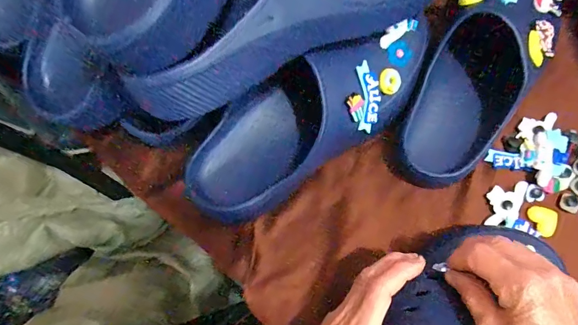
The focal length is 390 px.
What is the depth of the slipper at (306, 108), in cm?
37.6
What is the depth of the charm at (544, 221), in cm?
39.7
